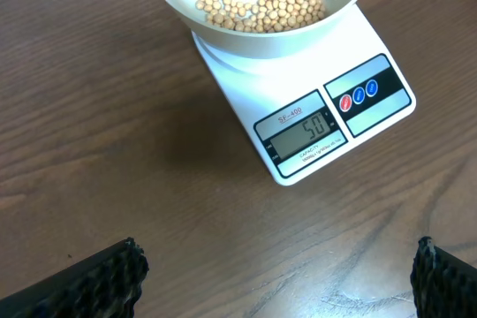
tool tip to the white scale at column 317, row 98 along axis (mm)	183
lateral and vertical TCP move to the white scale (mm)	right by 32, up by 9
